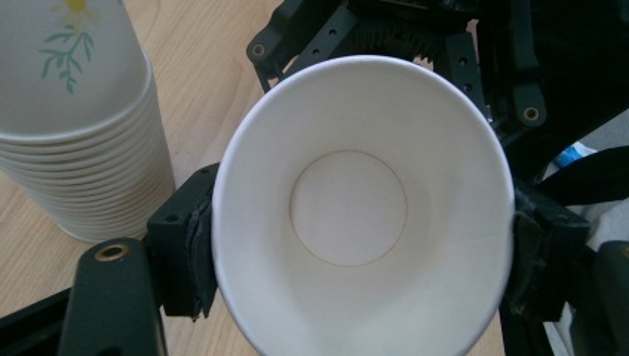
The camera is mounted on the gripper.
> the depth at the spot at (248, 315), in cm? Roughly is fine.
About 8 cm
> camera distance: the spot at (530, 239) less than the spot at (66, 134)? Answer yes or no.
Yes
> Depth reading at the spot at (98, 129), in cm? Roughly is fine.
About 12 cm
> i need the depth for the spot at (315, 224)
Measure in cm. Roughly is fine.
About 11 cm
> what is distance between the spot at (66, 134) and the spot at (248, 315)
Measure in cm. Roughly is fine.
About 10 cm
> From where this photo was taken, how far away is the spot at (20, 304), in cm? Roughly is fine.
About 17 cm
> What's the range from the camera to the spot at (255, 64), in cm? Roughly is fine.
About 13 cm
